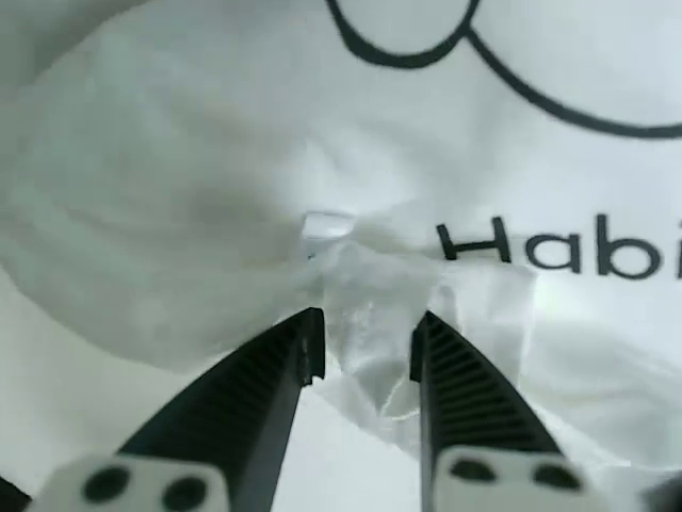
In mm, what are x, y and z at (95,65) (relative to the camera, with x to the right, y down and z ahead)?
(-60, -46, 121)

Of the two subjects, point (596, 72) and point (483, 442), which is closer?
point (483, 442)

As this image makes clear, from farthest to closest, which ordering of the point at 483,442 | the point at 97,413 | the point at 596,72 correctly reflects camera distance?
the point at 97,413 > the point at 596,72 > the point at 483,442

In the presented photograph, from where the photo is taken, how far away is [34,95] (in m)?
0.13

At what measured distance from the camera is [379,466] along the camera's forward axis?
205 mm

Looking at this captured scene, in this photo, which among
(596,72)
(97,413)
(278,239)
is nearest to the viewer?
(596,72)

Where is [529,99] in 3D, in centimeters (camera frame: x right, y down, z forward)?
(4.7, -3.7, 11.8)

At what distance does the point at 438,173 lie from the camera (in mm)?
126

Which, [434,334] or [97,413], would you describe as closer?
[434,334]

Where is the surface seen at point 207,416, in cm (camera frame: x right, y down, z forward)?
(-2.4, 3.1, 9.1)

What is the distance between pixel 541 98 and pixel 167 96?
0.306 feet

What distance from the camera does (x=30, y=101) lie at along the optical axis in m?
0.13

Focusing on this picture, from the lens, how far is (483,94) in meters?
0.12

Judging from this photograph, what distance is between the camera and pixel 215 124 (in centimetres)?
12.7

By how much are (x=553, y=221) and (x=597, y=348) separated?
0.155ft

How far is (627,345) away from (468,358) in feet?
0.23

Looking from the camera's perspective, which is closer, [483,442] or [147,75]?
[483,442]

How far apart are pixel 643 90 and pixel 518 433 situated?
86mm

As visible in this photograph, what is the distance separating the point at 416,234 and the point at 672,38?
0.07 meters

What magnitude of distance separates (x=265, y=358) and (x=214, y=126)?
0.06m

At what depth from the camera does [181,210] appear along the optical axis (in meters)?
0.14

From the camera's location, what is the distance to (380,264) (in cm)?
13.8

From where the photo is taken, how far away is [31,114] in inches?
5.14
